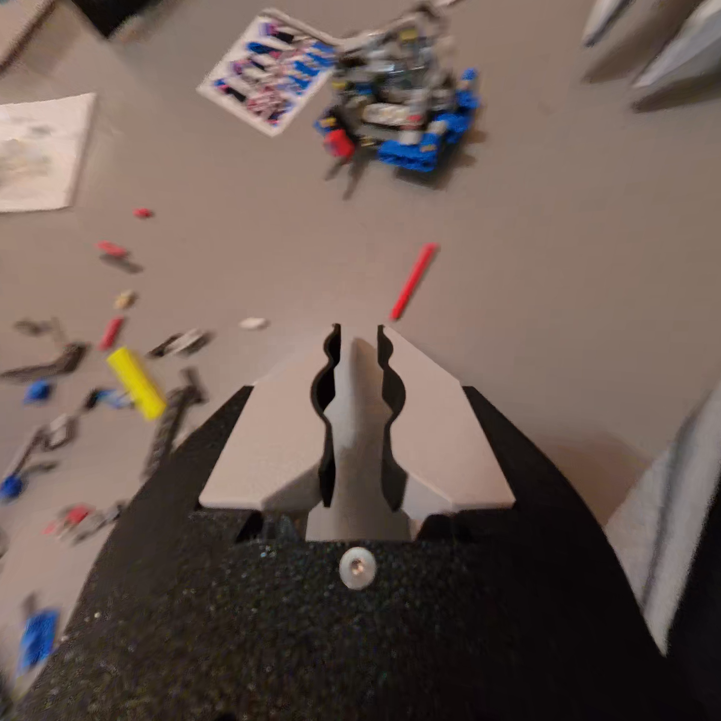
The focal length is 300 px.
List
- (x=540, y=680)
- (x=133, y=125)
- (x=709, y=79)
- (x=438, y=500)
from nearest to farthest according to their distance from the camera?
(x=540, y=680)
(x=438, y=500)
(x=709, y=79)
(x=133, y=125)

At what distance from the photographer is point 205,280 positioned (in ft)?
0.64

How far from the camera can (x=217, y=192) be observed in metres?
0.21

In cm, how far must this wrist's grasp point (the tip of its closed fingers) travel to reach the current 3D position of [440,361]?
4.4

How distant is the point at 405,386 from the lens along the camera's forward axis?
0.10 metres

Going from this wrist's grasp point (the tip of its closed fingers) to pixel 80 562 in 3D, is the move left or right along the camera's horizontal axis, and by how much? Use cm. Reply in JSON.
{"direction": "left", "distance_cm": 16.5}

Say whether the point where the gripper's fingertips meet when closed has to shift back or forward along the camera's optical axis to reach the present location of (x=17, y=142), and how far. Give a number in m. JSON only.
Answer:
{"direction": "forward", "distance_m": 0.101}

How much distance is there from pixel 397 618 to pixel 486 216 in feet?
0.59

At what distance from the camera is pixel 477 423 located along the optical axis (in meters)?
0.08

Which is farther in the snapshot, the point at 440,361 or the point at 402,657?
the point at 440,361

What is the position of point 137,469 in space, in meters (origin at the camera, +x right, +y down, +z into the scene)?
(-0.134, 0.065, 0.182)

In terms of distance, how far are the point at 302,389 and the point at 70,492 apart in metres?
0.20

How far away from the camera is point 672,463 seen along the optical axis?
182 millimetres

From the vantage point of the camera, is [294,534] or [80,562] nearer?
[294,534]

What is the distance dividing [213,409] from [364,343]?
0.321 feet

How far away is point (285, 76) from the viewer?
0.694 feet

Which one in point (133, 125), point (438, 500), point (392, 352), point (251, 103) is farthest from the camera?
point (133, 125)

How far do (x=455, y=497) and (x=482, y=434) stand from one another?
0.02 meters

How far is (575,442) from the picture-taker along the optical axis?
13.8cm

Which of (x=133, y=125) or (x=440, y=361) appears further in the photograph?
(x=133, y=125)

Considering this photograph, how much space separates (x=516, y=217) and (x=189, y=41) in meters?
0.29

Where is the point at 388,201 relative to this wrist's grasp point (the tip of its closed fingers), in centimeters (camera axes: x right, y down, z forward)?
(1.6, -8.0, 2.6)

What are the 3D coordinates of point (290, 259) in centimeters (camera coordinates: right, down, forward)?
(-4.3, -6.2, 18.6)

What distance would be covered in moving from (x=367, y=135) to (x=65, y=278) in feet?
0.77

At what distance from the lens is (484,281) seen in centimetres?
16.0

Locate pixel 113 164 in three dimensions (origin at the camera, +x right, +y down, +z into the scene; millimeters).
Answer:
(-189, -150, 231)

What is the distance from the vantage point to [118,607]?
0.159ft
